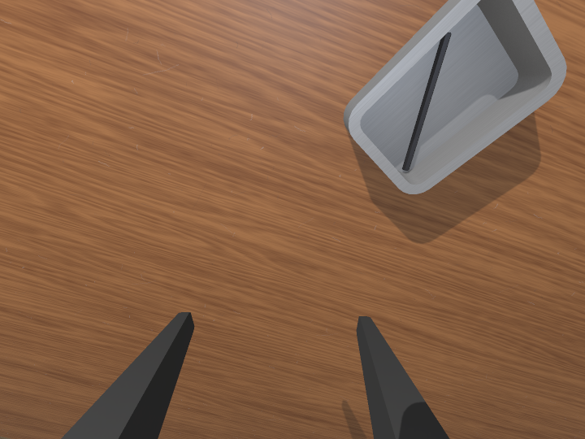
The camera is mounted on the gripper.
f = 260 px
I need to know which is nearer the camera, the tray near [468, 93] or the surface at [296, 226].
tray near [468, 93]
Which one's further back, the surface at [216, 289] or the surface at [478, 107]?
surface at [216, 289]
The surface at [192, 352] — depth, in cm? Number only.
32.1
